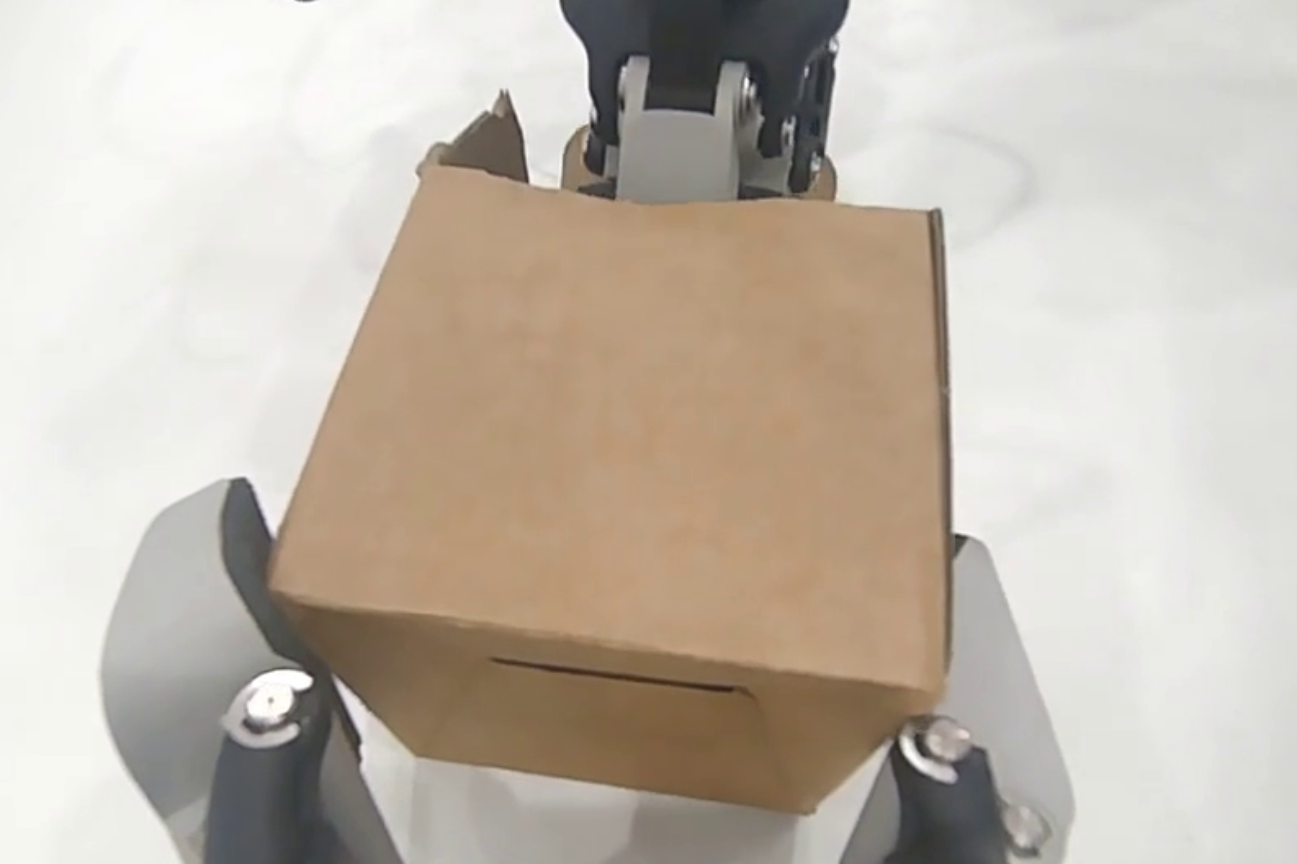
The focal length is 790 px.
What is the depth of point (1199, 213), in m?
0.236
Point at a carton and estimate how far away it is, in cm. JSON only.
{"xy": [637, 490], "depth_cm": 9.5}
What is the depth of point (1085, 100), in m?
0.265
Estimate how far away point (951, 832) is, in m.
0.079
